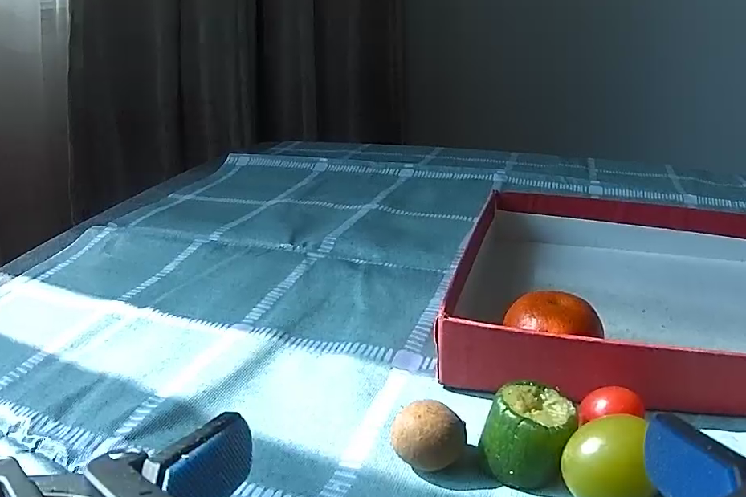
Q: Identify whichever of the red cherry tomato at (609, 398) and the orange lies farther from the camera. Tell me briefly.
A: I think the orange.
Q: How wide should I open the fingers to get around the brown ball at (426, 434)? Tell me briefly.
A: Around 26 millimetres across.
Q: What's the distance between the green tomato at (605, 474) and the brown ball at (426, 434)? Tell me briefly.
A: They're about 62 millimetres apart.
